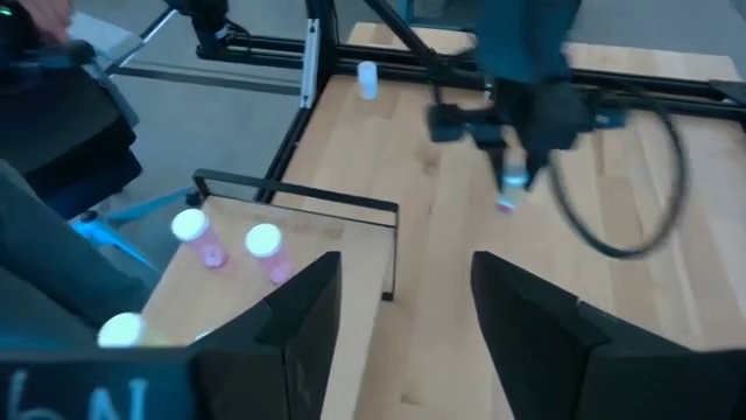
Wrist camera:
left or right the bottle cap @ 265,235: Left
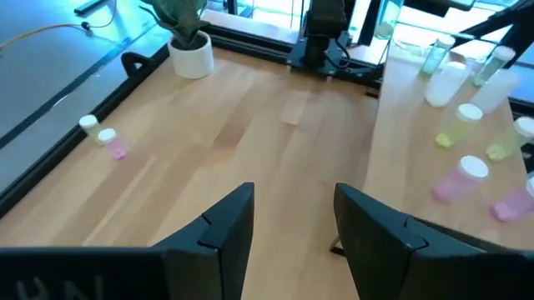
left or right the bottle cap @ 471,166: Right
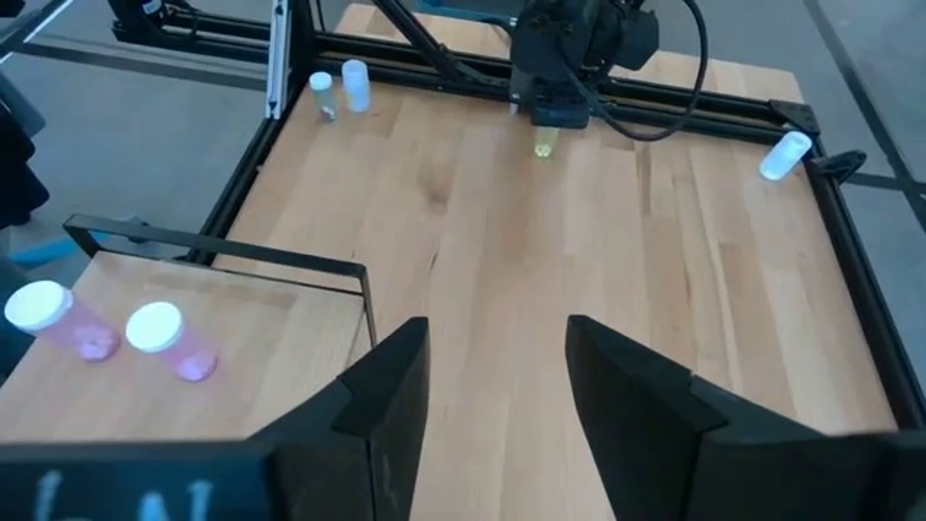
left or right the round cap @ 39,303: Left
